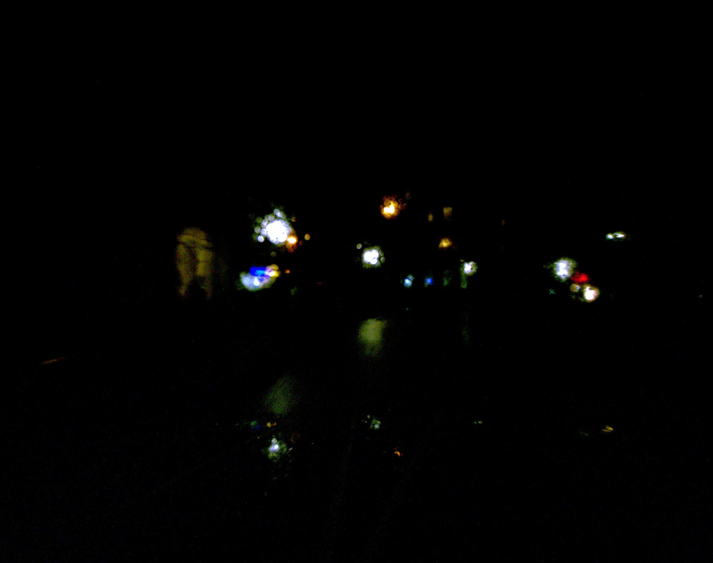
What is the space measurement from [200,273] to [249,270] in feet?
39.5

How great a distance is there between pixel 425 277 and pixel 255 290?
61.3ft

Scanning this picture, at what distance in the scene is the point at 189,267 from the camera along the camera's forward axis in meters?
14.3

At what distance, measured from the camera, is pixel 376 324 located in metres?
10.3

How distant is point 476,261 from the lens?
1257 inches

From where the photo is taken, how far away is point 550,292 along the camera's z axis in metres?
36.4

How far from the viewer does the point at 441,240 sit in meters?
30.4

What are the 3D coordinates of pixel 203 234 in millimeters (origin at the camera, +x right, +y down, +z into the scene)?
(-5829, -1896, 9453)

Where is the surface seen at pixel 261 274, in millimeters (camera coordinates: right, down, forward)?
(-9901, -1008, 25679)

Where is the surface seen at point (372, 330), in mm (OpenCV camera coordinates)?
(522, 1650, 8948)

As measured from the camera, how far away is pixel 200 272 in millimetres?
11985

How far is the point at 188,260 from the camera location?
562 inches

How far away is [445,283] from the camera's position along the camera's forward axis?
36.7 meters

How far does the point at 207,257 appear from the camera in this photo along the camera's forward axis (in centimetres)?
1011
